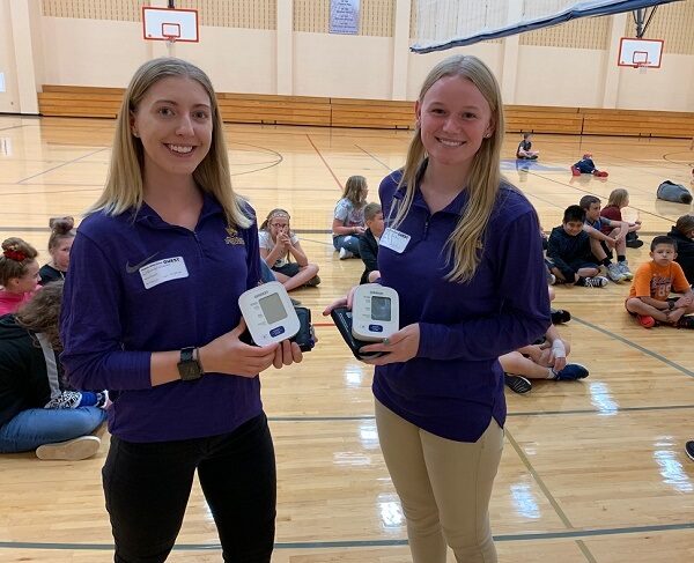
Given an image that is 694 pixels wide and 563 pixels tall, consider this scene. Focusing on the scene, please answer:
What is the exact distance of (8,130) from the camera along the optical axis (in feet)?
54.1

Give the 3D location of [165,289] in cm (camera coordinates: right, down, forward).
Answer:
(-42, 2, 139)

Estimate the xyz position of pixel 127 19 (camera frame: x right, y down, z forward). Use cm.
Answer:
(-707, -847, 1934)

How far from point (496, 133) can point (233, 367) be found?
90 cm

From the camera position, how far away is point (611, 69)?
21516 millimetres

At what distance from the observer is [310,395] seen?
3.62m

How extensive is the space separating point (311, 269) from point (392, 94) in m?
16.9

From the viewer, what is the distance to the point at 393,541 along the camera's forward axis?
2.41 meters

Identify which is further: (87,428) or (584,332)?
(584,332)

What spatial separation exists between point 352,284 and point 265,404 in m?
2.46

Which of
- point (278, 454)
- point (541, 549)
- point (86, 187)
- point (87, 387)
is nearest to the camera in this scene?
point (87, 387)

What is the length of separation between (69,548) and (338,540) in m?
1.05

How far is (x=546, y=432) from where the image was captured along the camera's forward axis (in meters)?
3.28

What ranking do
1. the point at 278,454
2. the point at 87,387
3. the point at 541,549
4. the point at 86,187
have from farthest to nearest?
the point at 86,187 → the point at 278,454 → the point at 541,549 → the point at 87,387

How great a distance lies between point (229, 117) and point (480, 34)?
11.8 meters

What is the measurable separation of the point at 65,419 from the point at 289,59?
19.0 meters

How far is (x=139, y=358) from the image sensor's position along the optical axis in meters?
1.37

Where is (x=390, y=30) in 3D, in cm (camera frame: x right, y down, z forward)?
(149, -860, 2055)

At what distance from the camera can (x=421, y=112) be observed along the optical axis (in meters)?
1.61

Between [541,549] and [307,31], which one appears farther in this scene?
[307,31]

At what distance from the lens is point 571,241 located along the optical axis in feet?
20.4

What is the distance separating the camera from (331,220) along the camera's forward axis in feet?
26.9

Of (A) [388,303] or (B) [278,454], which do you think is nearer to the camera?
(A) [388,303]
